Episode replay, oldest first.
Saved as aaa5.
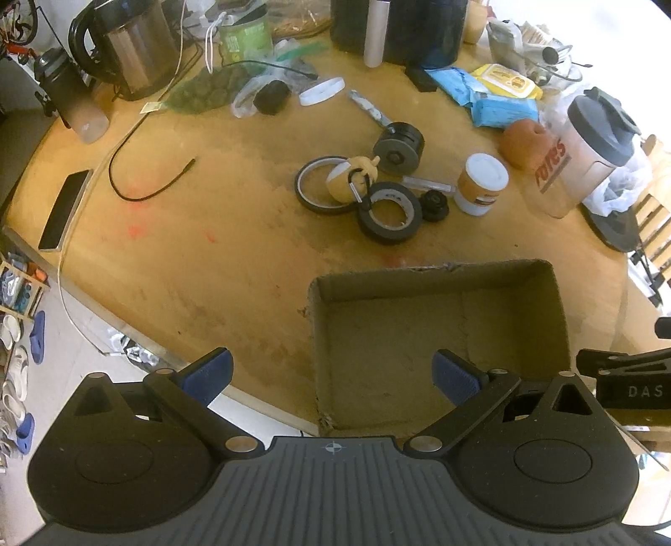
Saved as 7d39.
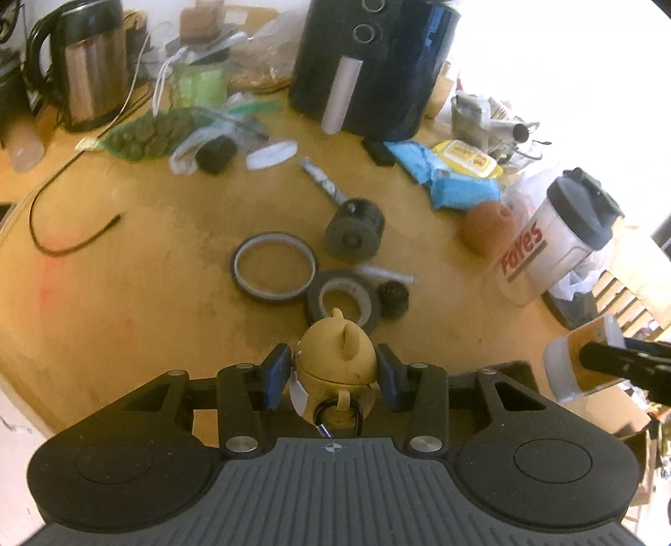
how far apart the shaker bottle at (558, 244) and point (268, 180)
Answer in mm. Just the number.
360

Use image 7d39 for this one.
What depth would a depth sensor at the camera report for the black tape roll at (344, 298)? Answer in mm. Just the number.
318

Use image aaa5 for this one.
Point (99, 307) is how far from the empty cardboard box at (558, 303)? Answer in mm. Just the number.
525

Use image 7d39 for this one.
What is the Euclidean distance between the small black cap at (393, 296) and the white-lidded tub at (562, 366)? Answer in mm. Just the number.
177

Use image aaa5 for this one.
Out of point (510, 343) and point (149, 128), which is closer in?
point (510, 343)

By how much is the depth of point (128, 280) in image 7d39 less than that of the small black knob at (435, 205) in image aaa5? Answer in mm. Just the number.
65

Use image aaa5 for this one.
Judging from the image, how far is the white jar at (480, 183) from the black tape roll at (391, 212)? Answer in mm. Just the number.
113

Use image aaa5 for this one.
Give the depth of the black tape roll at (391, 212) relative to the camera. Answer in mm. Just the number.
360

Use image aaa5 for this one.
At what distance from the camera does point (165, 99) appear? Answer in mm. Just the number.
424

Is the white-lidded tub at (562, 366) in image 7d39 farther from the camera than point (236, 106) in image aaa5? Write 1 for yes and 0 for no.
0

